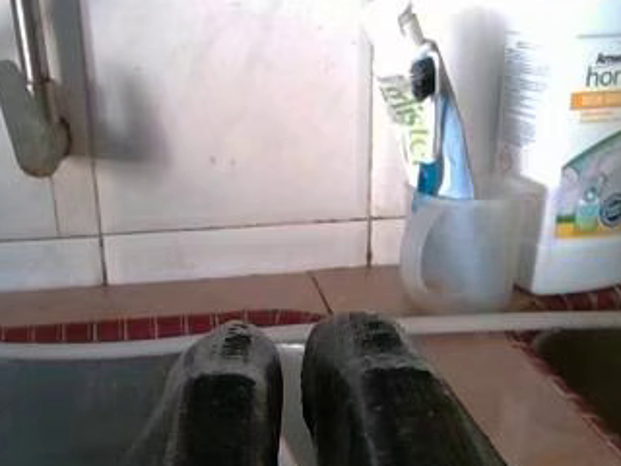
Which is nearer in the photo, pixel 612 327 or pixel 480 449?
pixel 480 449

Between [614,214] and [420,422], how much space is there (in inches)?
19.43

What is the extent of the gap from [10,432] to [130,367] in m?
0.092

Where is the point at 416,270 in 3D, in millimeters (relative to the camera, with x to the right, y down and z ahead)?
(63, 24, 479)

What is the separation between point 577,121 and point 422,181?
0.107 m

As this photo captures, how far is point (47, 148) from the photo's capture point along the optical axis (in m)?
0.454

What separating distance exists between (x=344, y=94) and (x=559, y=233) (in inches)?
6.69

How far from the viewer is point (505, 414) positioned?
0.397m

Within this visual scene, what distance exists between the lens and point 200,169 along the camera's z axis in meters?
0.549

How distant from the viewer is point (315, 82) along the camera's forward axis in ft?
1.795

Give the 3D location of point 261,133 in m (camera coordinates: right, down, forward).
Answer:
(-0.035, -0.069, 0.550)

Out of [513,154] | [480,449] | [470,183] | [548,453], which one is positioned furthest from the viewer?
[513,154]

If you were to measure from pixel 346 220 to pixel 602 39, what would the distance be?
7.90 inches

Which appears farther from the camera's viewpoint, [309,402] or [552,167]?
[552,167]

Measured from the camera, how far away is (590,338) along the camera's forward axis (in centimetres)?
51.4

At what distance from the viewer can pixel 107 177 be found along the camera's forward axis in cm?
53.8

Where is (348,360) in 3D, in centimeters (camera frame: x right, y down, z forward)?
(0.4, 1.3, 8.2)

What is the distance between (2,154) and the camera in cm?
52.0

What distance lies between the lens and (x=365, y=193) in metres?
0.576

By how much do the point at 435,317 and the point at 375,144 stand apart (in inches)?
5.79

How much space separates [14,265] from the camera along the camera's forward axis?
542 mm

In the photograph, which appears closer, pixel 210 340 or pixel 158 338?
pixel 210 340

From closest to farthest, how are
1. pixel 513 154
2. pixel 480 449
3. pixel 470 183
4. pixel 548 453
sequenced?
pixel 480 449 → pixel 548 453 → pixel 470 183 → pixel 513 154
